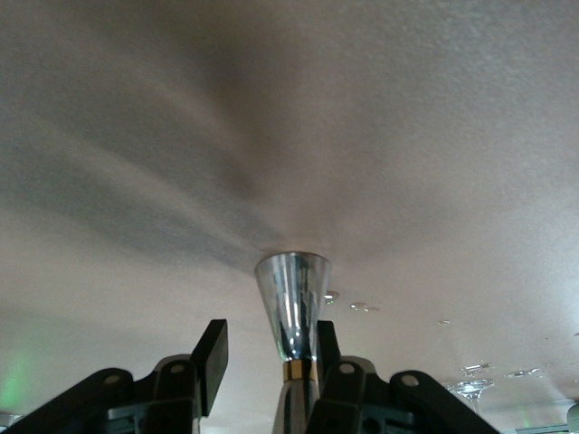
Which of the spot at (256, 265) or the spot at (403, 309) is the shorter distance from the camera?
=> The spot at (256, 265) is in front.
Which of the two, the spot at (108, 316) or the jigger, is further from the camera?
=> Farther: the spot at (108, 316)
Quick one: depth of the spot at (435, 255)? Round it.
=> 0.18 metres, roughly.
